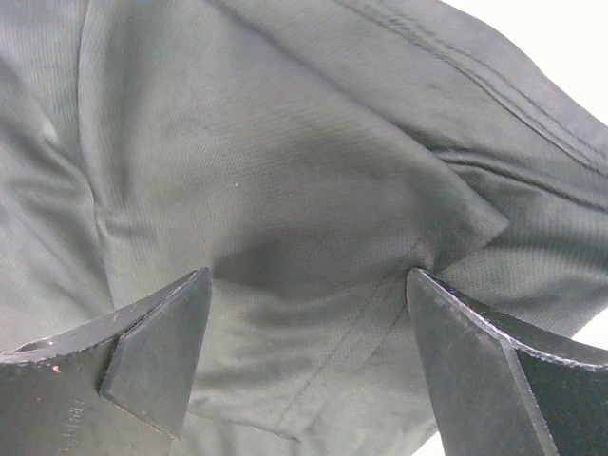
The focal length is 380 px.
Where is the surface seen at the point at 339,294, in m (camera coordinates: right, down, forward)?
(0.012, 0.025, 0.154)

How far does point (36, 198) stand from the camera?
163 mm

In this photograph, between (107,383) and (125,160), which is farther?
(125,160)

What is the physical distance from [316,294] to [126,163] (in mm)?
94

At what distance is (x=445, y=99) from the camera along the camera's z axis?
0.12 metres

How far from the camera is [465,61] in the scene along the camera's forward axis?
0.392 ft

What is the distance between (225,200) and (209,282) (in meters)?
0.03

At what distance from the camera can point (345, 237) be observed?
0.476 ft

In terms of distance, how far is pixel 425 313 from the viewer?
0.13 meters

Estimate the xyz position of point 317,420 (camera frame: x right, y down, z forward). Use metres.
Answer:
(0.003, 0.093, 0.185)

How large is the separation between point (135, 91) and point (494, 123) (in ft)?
0.43

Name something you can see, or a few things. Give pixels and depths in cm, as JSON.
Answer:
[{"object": "black t-shirt", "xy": [285, 161], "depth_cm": 13.8}]

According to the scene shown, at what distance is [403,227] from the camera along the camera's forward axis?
0.460 feet

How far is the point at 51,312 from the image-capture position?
0.18m

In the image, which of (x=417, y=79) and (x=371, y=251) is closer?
(x=417, y=79)

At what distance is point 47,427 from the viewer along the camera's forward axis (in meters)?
0.06

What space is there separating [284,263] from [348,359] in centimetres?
5.4

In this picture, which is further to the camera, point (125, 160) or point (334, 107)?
point (125, 160)
